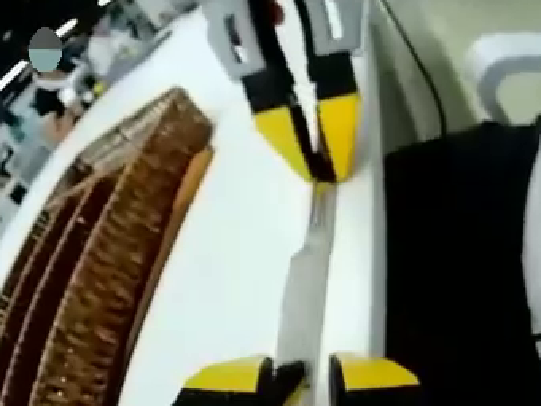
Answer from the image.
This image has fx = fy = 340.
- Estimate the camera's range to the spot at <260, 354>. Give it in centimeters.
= 14.1
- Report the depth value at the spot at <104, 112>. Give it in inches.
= 33.3
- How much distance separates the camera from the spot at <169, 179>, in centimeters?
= 26.1
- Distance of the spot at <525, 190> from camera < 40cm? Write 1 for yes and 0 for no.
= 1
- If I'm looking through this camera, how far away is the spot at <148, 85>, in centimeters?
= 69.0
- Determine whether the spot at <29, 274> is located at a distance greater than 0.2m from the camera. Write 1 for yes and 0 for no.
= 1
